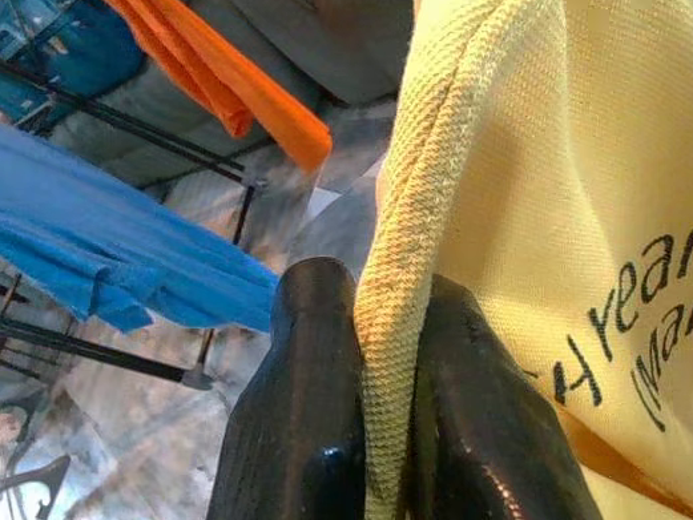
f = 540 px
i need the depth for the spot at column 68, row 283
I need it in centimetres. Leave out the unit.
58.0

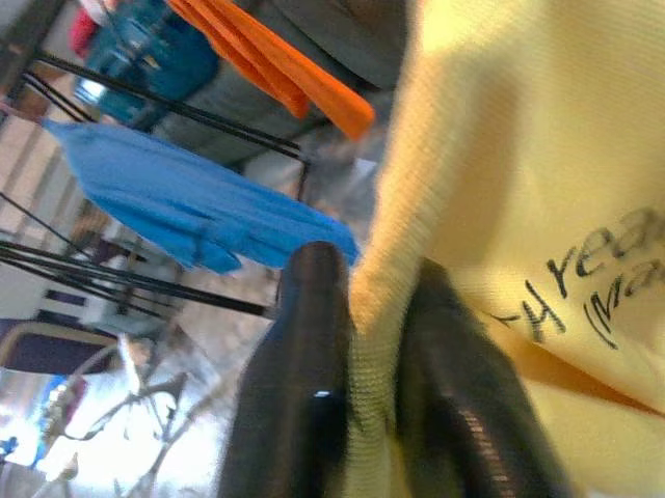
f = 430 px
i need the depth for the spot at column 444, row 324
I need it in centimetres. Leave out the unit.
6.2

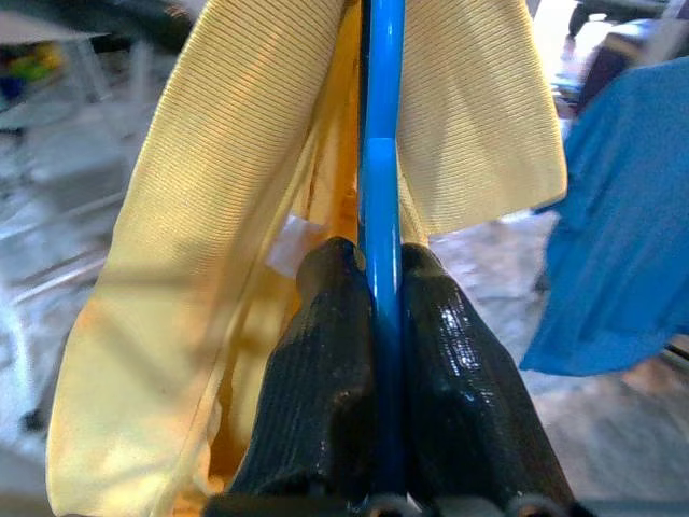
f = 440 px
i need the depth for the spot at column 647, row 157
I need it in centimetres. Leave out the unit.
62.1

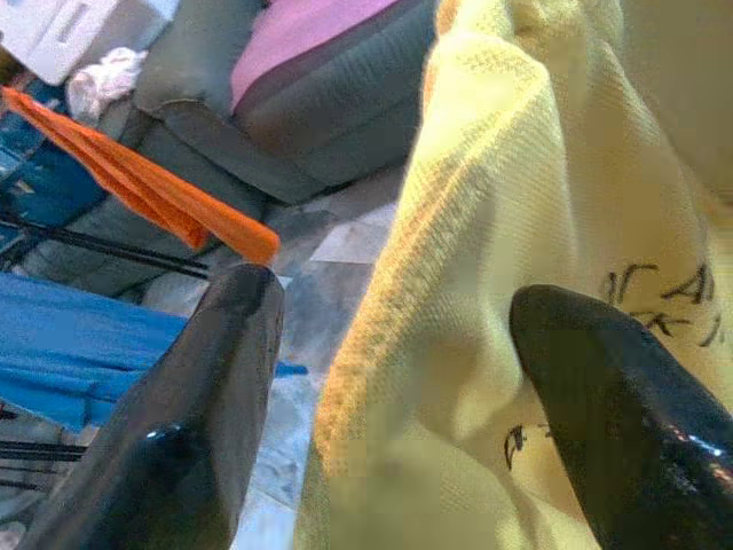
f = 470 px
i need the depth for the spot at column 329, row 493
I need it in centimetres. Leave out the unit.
7.6

